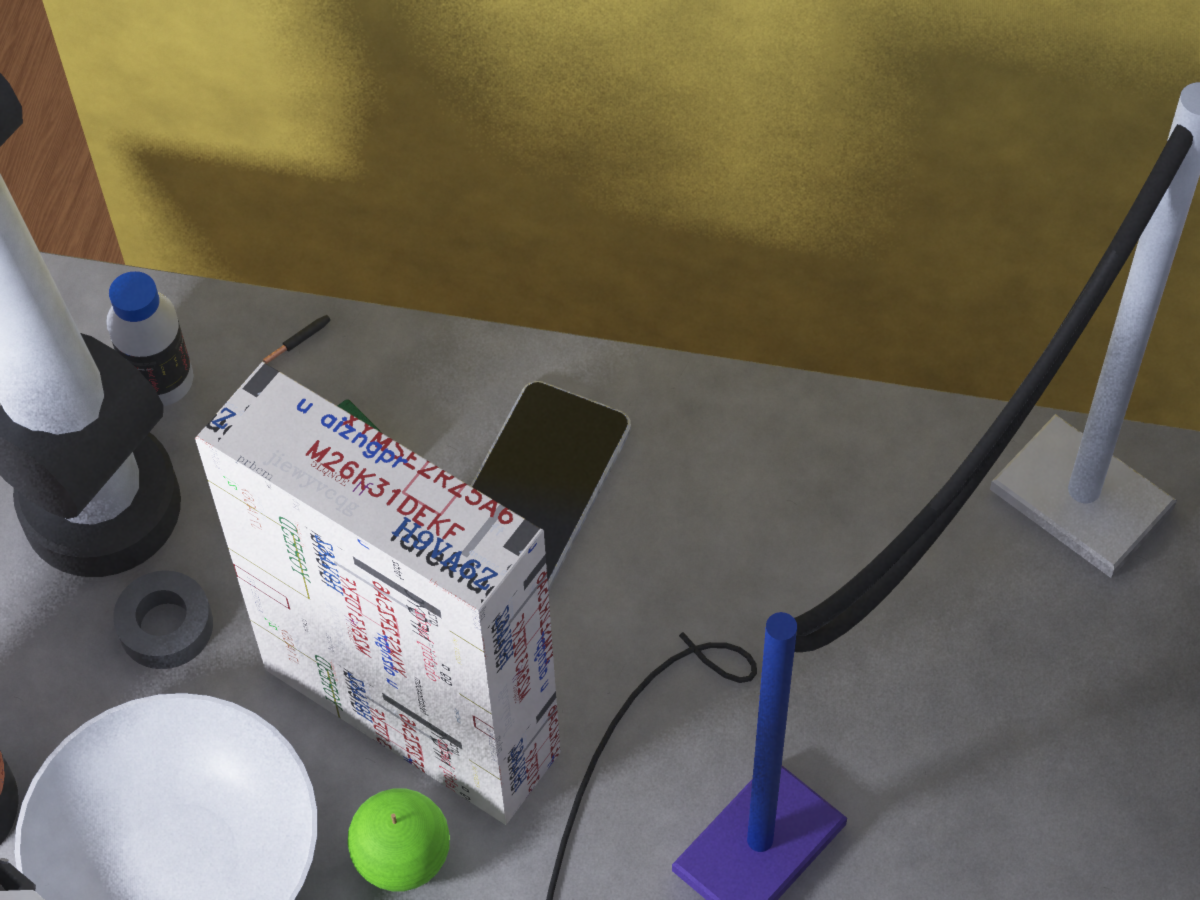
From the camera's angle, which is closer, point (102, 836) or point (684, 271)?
point (102, 836)

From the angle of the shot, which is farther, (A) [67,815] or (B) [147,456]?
(B) [147,456]

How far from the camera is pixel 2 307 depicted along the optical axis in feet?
4.700

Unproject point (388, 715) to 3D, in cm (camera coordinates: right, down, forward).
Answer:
(-12.5, 15.7, 152.5)

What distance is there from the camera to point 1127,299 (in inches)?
56.93

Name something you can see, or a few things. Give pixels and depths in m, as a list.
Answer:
- bottle (149, 335): 1.638 m

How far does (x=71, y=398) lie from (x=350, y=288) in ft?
1.801

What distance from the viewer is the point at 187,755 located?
1563 millimetres

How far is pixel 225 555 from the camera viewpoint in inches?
64.88

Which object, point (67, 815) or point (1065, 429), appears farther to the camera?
point (1065, 429)

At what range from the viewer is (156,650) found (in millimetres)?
1594

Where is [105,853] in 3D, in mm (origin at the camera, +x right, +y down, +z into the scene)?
(-297, 242, 1542)

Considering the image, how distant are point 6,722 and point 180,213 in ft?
1.764

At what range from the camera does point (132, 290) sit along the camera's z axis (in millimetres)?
1625

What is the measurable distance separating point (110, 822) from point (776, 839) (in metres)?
0.401

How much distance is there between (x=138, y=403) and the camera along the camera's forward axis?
156.0 centimetres

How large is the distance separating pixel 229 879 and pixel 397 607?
0.863 feet

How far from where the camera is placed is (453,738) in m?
1.484
